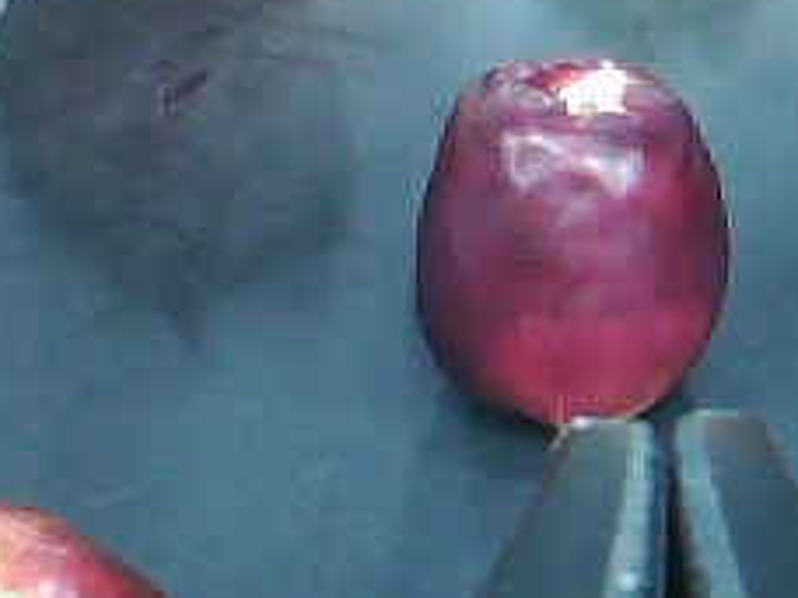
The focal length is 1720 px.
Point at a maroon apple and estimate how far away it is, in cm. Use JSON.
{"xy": [572, 250], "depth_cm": 37.7}
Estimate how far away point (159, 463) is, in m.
0.410
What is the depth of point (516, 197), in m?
0.378
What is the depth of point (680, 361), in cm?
40.4
